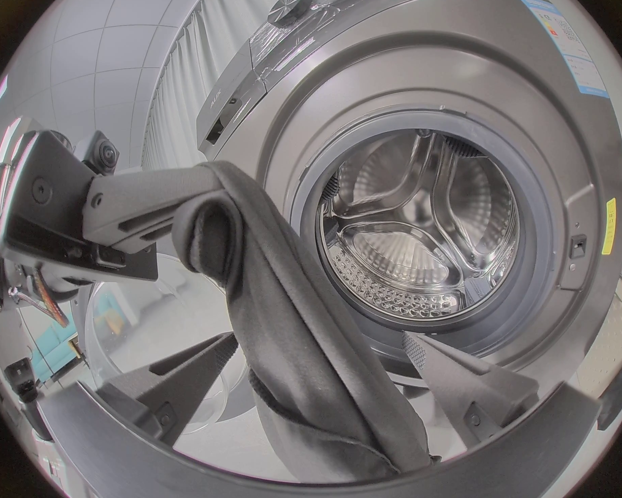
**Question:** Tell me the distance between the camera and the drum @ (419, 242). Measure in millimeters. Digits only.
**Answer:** 428

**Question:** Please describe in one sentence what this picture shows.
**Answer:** A robotic gripper is holding a dark piece of fabric in front of a grey front-loading washing machine with its door open and an empty metal drum visible.

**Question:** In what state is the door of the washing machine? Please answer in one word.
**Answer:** Open

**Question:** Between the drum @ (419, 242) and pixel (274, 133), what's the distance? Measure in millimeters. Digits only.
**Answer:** 429

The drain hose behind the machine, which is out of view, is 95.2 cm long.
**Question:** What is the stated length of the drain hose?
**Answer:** 95.2 cm

